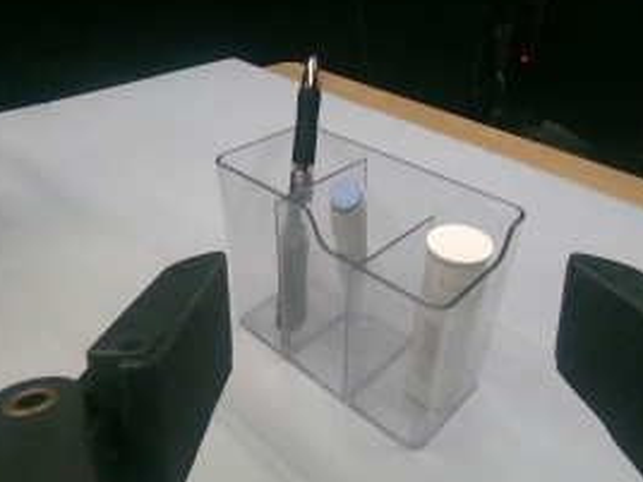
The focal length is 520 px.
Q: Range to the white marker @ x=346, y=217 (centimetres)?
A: The range from the camera to the white marker @ x=346, y=217 is 17.1 centimetres.
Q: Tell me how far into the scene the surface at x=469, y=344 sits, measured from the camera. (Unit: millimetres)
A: The surface at x=469, y=344 sits 217 millimetres from the camera.
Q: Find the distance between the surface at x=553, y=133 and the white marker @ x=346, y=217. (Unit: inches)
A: From the surface at x=553, y=133 to the white marker @ x=346, y=217 it is 89.1 inches.
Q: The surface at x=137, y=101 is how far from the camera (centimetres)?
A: The surface at x=137, y=101 lies at roughly 58.5 centimetres from the camera.
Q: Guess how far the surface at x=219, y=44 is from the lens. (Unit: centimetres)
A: From where the picture was taken, the surface at x=219, y=44 is about 128.4 centimetres away.
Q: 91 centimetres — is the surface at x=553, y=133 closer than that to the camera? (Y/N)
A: N
